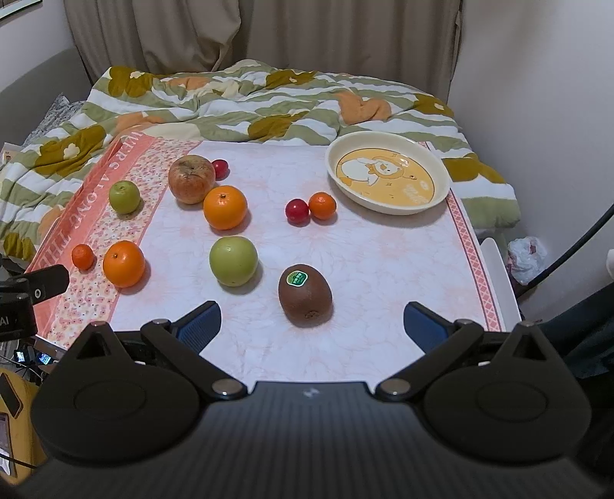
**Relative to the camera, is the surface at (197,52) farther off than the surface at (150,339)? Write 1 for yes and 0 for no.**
1

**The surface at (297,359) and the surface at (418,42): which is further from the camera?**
Of the two, the surface at (297,359) and the surface at (418,42), the farther is the surface at (418,42).

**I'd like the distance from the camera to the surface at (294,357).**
Measured from the camera, the surface at (294,357) is 0.268 metres away.

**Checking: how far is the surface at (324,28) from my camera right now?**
Measured from the camera, the surface at (324,28) is 1.185 metres away.

